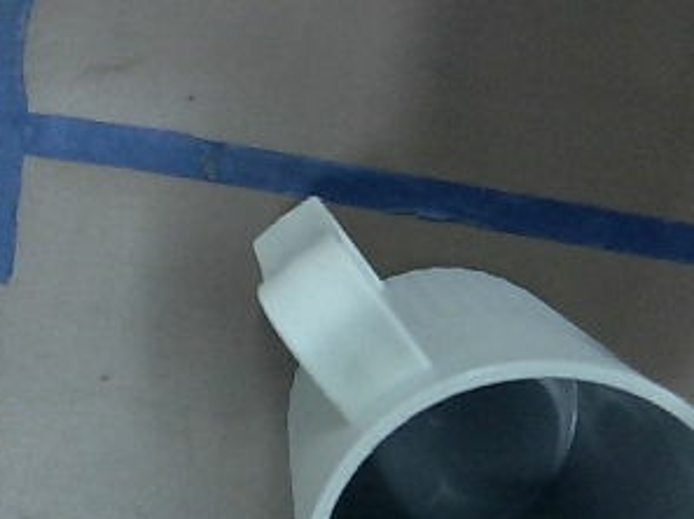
What is the distance between the camera and the spot at (382, 59)? Looks like 254 millimetres.
What is the distance between the camera and the spot at (391, 295)? Looks like 241 millimetres.
What is the distance between the camera and the spot at (641, 90)? Looks like 261 millimetres.
What is the distance between the camera and the spot at (533, 24)? Looks like 256 millimetres.
